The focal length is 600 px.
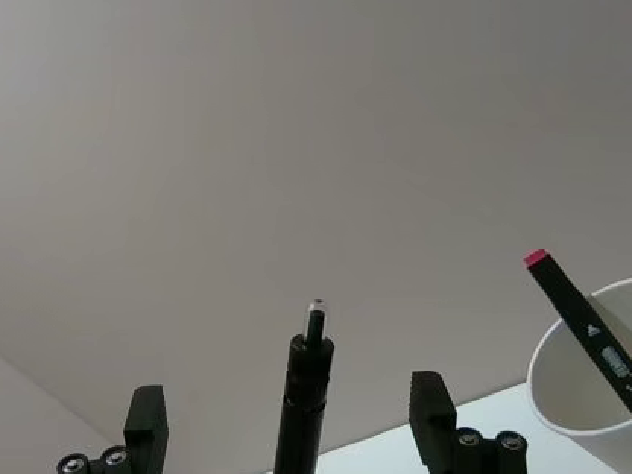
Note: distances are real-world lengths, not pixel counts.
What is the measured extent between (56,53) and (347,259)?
0.892ft

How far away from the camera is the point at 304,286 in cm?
51.3

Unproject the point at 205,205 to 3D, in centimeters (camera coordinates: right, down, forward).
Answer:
(-9.1, -2.6, 48.8)

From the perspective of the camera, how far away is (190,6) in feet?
1.25

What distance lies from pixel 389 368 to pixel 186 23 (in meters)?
0.34

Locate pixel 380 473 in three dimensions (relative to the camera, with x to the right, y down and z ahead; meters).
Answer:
(0.058, 0.216, 0.555)

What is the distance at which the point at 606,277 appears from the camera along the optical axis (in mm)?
416

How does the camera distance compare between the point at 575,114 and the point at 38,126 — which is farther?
the point at 38,126

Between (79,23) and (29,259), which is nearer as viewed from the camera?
(79,23)

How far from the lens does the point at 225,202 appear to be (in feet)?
1.57

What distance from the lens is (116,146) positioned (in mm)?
475

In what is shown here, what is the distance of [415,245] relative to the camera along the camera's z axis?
450 mm

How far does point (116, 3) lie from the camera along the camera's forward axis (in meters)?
0.39

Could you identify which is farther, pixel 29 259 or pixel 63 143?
pixel 29 259

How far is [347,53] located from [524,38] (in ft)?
0.34

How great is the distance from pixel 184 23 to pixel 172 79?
4.6 centimetres

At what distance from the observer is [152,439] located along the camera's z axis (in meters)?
0.16

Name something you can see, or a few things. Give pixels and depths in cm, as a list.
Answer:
- red cap (537,257): 31.6 cm
- pen (301,413): 16.6 cm
